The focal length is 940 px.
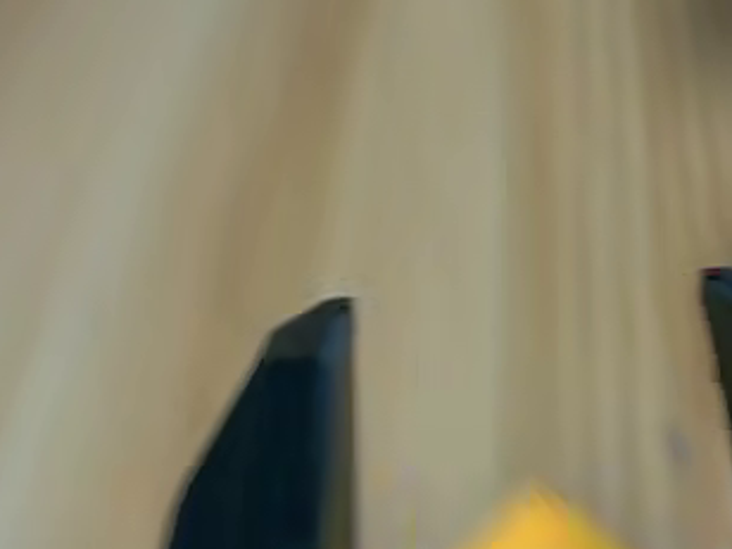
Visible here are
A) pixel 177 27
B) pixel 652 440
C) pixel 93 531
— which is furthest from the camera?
pixel 177 27

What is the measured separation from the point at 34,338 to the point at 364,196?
0.117 meters

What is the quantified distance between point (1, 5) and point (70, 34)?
0.057 m

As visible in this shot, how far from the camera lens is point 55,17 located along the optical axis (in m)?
0.427

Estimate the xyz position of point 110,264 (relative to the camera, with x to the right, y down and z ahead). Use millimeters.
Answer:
(-86, -3, 320)

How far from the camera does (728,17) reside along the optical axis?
30.7 centimetres

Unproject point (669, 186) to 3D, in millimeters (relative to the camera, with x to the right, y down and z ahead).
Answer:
(90, -26, 273)

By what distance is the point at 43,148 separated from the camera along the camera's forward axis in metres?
0.371

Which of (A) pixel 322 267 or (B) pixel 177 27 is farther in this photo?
(B) pixel 177 27

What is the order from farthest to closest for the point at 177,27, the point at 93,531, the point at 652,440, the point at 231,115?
the point at 177,27 → the point at 231,115 → the point at 93,531 → the point at 652,440

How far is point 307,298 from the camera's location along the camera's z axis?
287 millimetres

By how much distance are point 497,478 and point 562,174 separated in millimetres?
102

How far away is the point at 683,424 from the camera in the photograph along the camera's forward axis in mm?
229

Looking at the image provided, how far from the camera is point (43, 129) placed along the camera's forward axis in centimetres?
37.8

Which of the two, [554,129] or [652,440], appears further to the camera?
[554,129]

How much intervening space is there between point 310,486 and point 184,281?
0.736 feet

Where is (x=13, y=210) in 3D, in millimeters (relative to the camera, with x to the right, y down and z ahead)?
(-130, -24, 353)

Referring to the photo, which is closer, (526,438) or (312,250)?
(526,438)

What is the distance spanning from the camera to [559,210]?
280 millimetres

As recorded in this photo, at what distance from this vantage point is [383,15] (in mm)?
360

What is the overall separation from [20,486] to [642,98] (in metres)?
0.224

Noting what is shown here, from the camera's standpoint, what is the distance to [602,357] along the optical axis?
247 mm
